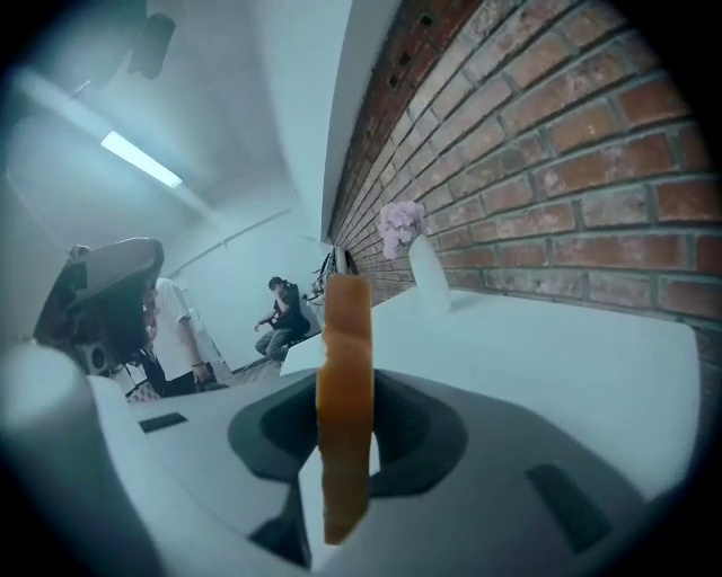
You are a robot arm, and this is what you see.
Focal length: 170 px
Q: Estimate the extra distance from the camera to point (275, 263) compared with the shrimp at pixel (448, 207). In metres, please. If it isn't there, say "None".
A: None
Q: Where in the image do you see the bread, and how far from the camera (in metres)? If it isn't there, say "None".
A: (344, 383), 0.08 meters
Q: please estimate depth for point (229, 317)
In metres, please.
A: 2.28 meters
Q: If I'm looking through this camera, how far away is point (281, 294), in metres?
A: 2.05 meters
